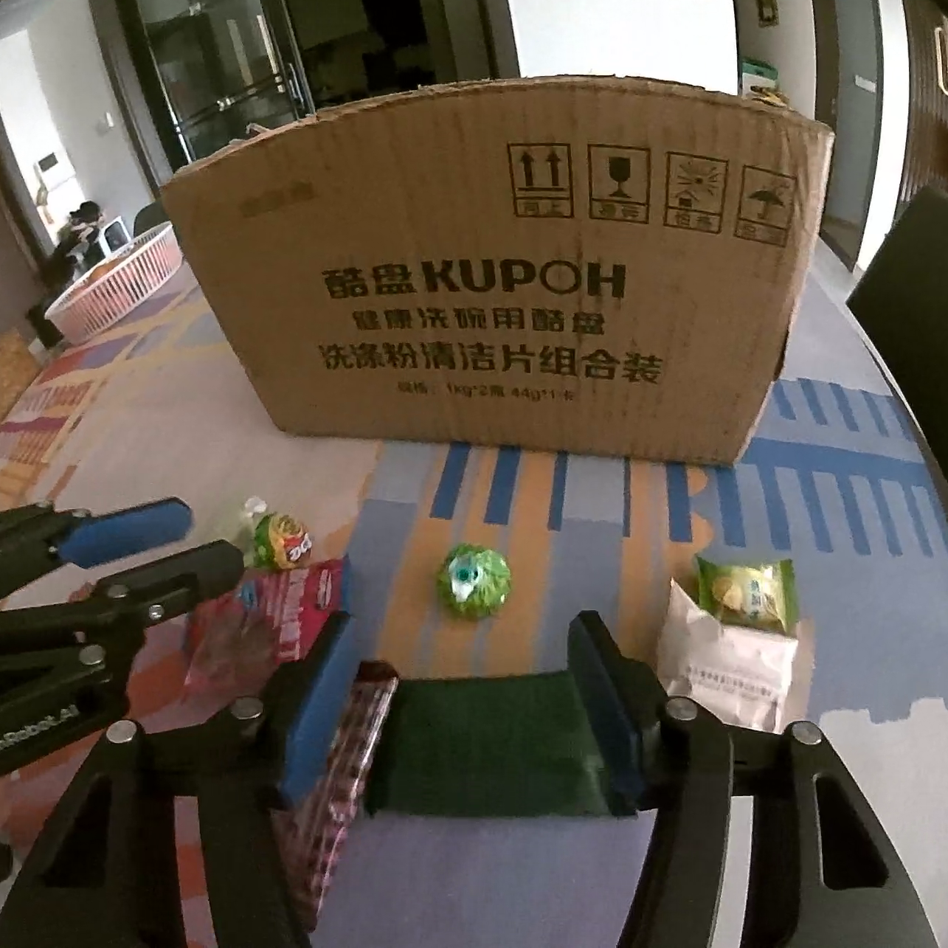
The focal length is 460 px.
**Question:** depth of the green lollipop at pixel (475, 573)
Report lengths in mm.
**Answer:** Around 149 millimeters.

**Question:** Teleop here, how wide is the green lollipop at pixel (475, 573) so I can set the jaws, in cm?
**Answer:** 2.4 centimeters

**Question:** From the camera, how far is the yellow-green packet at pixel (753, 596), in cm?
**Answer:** Its depth is about 13.2 centimeters.

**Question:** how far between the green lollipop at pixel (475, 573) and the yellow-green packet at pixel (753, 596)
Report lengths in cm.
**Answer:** About 9.8 centimeters.

